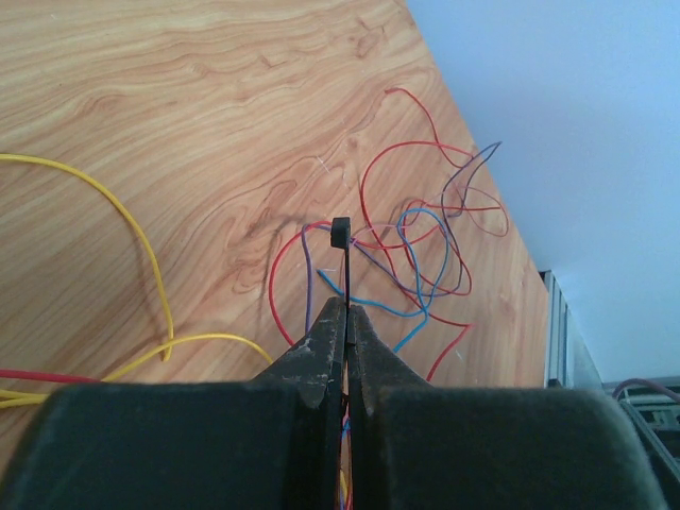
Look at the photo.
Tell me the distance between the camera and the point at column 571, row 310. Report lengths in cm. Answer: ~70.8 centimeters.
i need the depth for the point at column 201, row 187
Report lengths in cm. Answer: ~19.1 centimeters.
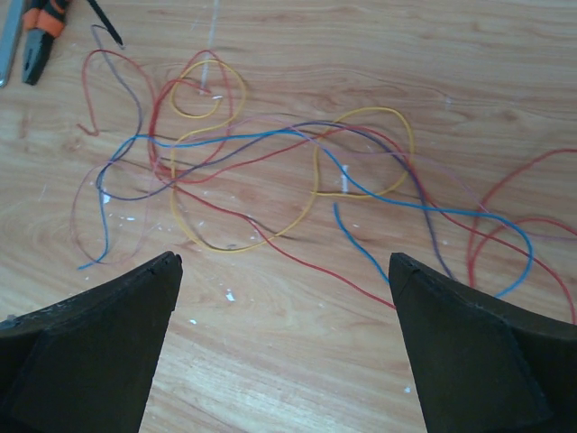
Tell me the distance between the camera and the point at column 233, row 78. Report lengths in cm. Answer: ~34.9 centimeters.
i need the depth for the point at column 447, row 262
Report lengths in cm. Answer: ~26.6 centimeters.
